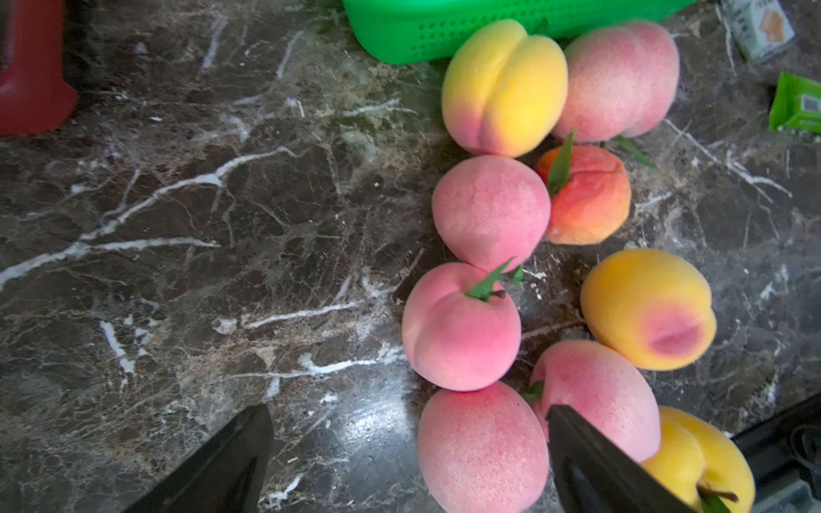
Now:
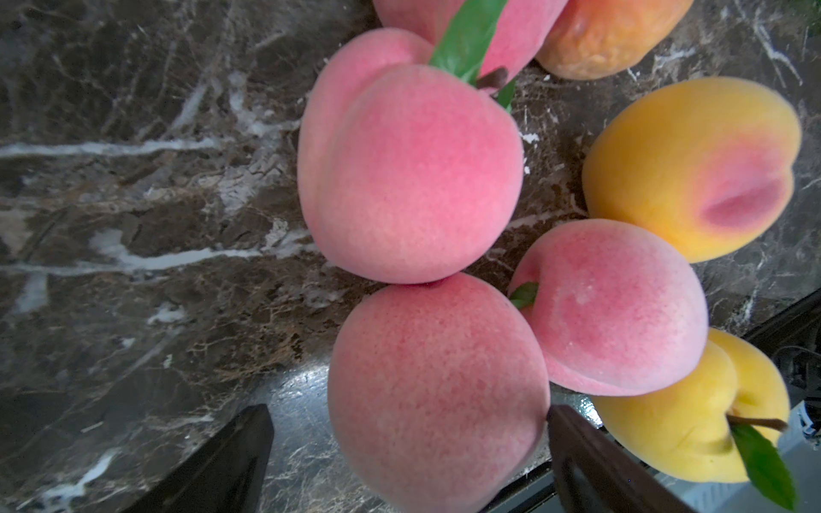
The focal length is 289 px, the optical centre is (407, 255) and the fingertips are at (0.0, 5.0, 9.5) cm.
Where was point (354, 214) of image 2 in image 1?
[434, 365]
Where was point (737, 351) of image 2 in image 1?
[704, 436]
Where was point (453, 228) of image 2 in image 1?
[481, 373]
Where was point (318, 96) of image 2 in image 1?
[415, 303]
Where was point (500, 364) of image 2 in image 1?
[511, 441]
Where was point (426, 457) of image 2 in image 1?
[473, 489]
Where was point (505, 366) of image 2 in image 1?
[514, 443]
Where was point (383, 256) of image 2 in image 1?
[448, 382]
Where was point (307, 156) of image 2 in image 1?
[409, 328]
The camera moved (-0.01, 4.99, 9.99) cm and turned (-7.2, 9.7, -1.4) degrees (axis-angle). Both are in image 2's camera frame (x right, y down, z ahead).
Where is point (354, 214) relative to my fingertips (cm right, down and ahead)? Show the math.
Same point in image 1: (434, 365)
Lens distortion: small, but non-square pixels can throw off triangulation
Depth by eye ≈ 7.9 cm
Right of the camera = (x − centre x) × depth ÷ focal length = (354 − 407) × 7.9 ÷ 289 = -1.4 cm
Down from the camera = (y − centre y) × depth ÷ focal length = (214 − 255) × 7.9 ÷ 289 = -1.1 cm
Offset = (right, down, depth) − fingertips = (-1.4, -1.1, 7.9) − (0.0, 5.0, 9.5) = (-1.4, -6.1, -1.6) cm
If I closed now, would that point be between the fingertips? no
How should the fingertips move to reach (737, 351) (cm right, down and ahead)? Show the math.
Same point in image 1: (704, 436)
Lens distortion: small
Without the rotation = (704, 436) rotated by (7.2, -9.7, 1.4) degrees = (601, 375)
Shift in x = 601 − 737 = -136 px
Pixels from centre = 601 − 407 = 194 px
Depth = (focal length × move right − pixels from centre × move ahead) ÷ shift = (289 × (-0.01) − 194 × 9.99) ÷ (-136) = (-2.89 − 1938.06) ÷ (-136) = -1940.95 ÷ (-136) = 14.3 cm
Right of the camera ≈ 16.4 cm
Down from the camera ≈ 4.5 cm
Offset = (right, down, depth) − fingertips = (16.4, 4.5, 14.3) − (0.0, 5.0, 9.5) = (16.4, -0.5, 4.8) cm
If I closed now, would that point be between the fingertips? no
